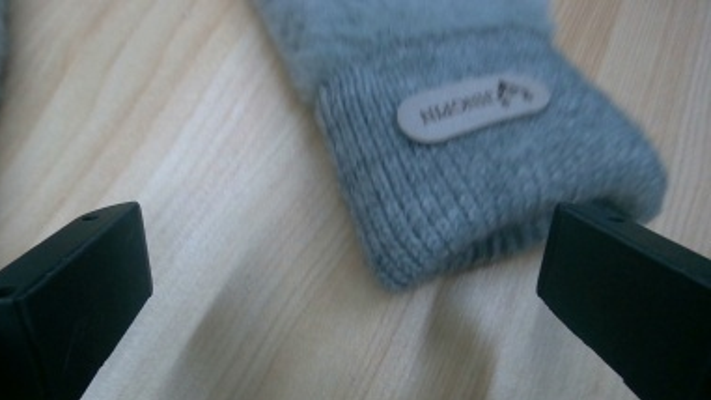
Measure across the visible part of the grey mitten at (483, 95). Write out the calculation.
Real size ≈ 6.8 cm
Opposite edges: (335, 161), (564, 60)
Size in pixels = sqrt((564 - 335)^2 + (161 - 60)^2) = 250 px
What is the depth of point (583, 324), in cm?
7.6
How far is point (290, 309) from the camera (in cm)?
11.6
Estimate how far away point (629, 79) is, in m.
0.15
